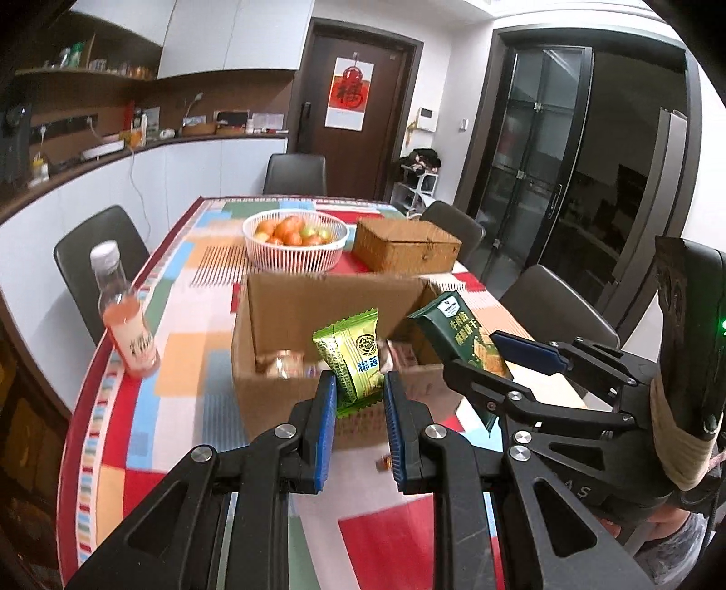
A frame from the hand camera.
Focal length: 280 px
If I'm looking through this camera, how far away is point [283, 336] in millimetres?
357 mm
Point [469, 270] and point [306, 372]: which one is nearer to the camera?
point [306, 372]
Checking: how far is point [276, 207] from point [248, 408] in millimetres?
925 mm
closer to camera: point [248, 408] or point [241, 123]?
point [248, 408]
